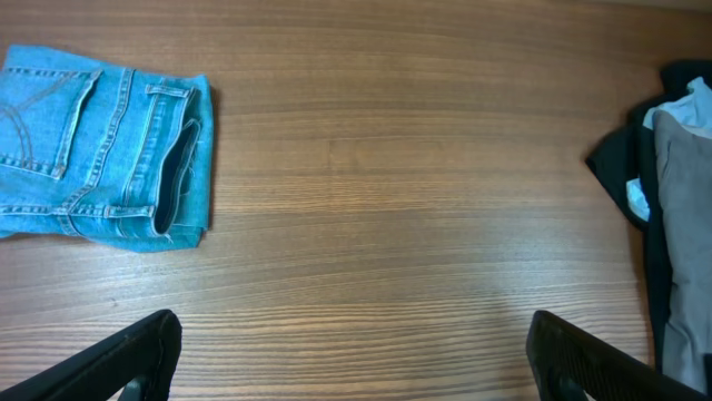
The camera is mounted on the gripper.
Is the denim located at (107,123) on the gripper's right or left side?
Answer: Measured against the claw, the denim located at (107,123) lies left.
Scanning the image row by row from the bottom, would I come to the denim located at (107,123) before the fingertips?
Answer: No.
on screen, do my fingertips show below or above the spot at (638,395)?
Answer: In the image, the fingertips are above the spot at (638,395).
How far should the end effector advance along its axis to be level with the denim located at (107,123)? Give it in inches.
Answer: The forward offset of the denim located at (107,123) from the gripper's fingertips along the gripper's pointing direction is 13.2 in.
